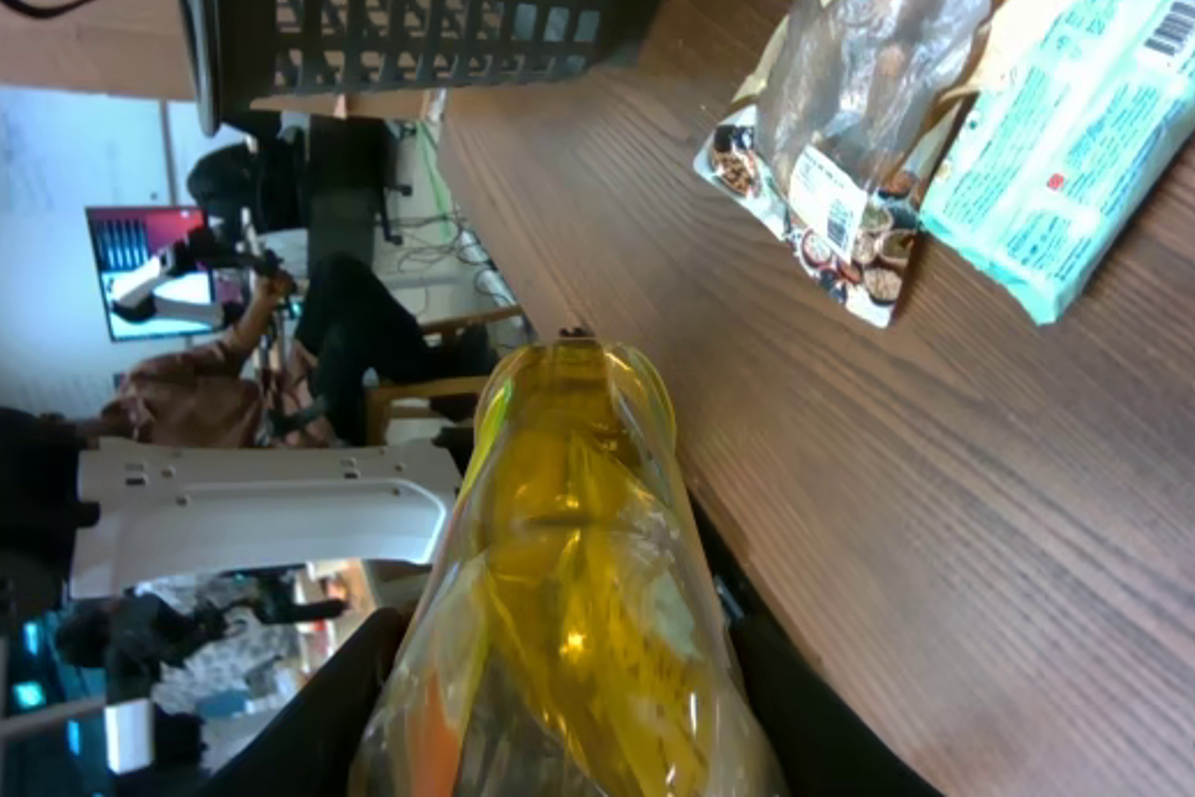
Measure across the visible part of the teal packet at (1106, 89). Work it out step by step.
Actual size ≈ 5.8 cm
Opposite edges: (1042, 40), (1180, 145)
Size in the image = √((1180 − 1042)² + (145 − 40)²) = 173 px
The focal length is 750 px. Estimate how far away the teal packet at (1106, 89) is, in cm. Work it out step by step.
Depth = focal length × actual size ÷ size in the image = 750 × 5.8 ÷ 173 = 25.1 cm
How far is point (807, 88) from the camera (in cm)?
34.7
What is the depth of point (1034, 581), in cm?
31.2
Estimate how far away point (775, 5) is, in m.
0.407
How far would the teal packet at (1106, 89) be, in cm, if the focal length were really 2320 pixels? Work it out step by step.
Depth = focal length × actual size ÷ size in the image = 2320 × 5.8 ÷ 173 = 77.8 cm
